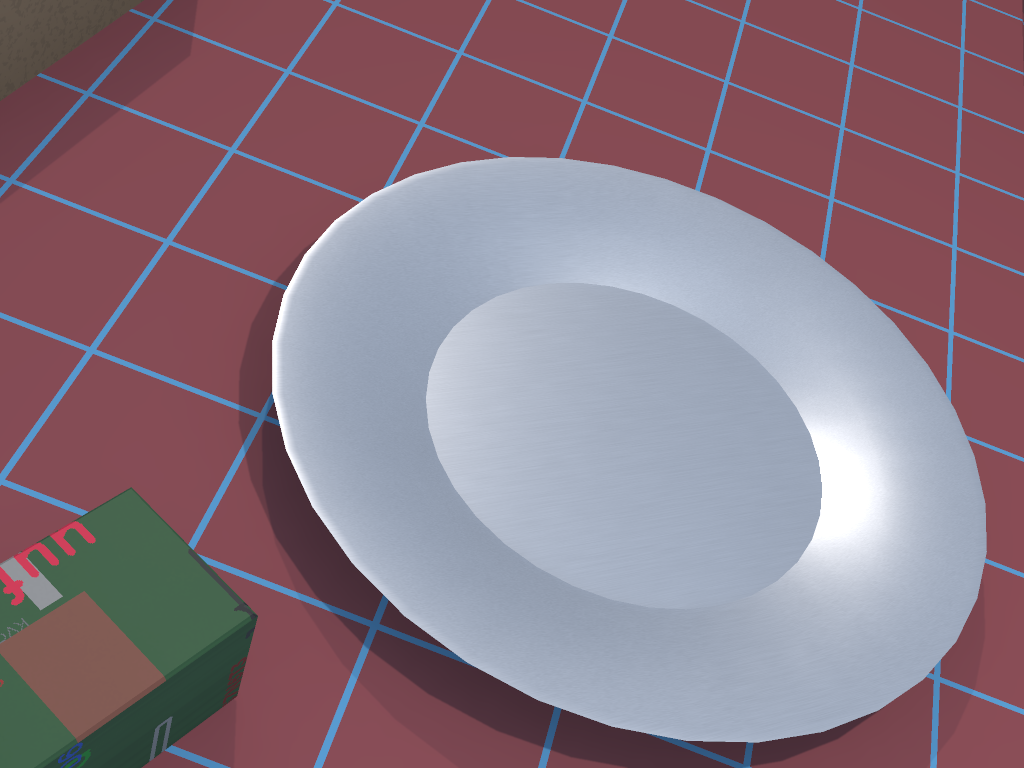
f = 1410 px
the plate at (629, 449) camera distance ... 16.7 inches.
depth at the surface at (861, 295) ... 19.0 inches.
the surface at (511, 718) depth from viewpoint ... 14.0 inches.
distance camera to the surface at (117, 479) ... 14.6 inches.
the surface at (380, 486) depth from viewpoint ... 14.9 inches.
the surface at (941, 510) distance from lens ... 16.8 inches.
